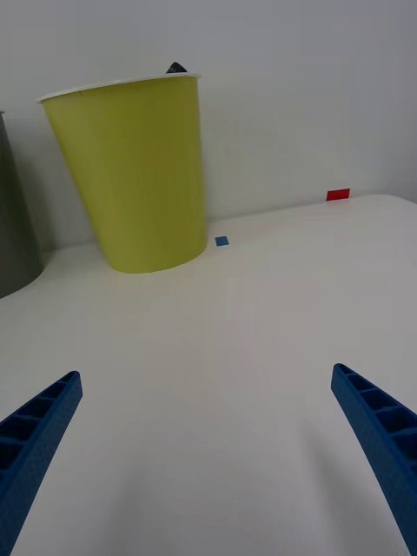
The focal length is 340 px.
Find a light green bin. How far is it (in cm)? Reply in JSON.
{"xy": [140, 169], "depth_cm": 40.2}
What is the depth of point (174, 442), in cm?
22.7
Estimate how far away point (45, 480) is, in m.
0.215
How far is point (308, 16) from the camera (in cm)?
49.8
